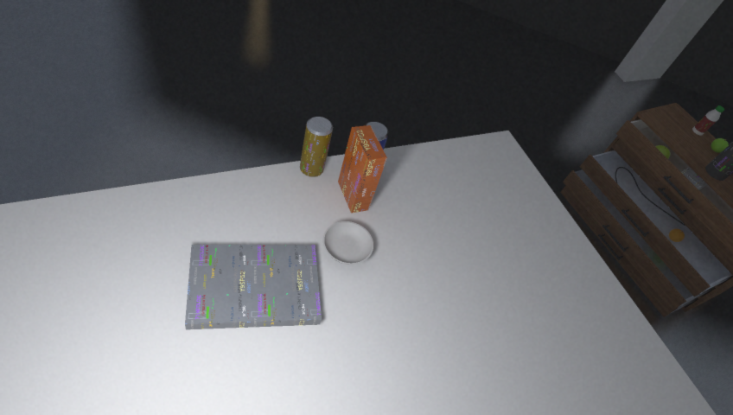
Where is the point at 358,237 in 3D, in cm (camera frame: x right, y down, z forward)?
(-1.6, 6.0, 101.4)

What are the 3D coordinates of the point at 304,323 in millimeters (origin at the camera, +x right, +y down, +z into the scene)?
(-107, 202, 877)

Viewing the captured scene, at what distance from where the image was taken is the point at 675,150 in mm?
2172

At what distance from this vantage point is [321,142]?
1007 mm

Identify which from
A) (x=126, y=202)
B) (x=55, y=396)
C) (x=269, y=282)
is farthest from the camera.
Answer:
(x=126, y=202)

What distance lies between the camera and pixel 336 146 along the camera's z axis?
2479mm

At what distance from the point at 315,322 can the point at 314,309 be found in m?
0.023

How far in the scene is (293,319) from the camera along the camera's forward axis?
0.862m

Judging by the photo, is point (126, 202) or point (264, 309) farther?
point (126, 202)

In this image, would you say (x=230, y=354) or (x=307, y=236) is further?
(x=307, y=236)

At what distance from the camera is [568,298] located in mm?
1040

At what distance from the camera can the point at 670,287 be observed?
2120mm

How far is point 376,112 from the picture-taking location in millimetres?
2695

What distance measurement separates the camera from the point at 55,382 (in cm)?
74.5

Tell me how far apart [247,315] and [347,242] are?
0.823 feet

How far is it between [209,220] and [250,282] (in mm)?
169

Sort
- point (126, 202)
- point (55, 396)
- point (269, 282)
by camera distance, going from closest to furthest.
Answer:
point (55, 396)
point (269, 282)
point (126, 202)

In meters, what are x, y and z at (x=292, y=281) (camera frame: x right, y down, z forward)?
(-0.133, 0.133, 0.905)

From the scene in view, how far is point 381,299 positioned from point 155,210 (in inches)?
18.16

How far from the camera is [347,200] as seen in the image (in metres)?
1.060

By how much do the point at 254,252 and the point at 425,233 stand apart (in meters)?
0.360

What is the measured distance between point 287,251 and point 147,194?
29.9cm
